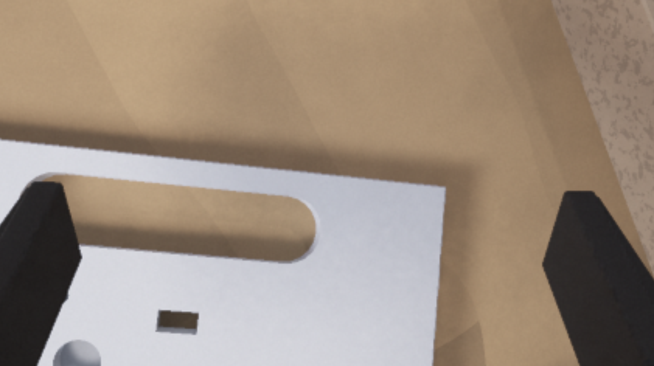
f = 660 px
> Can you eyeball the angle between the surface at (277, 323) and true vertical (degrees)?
roughly 90°
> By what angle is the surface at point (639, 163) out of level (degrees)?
roughly 90°
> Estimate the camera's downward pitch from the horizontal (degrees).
roughly 80°
